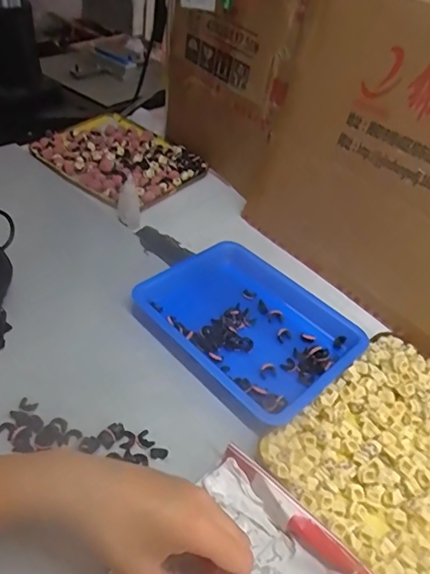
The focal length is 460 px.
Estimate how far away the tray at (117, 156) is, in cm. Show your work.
Endpoints: (29, 146), (207, 170)
Physical size: about 30.0 cm
Apparent size = sqrt((207 - 29)^2 + (170 - 146)^2) = 180 px
Distance from the camera = focal length * physical size / apparent size = 460 * 30.0 / 180 = 76.7 cm
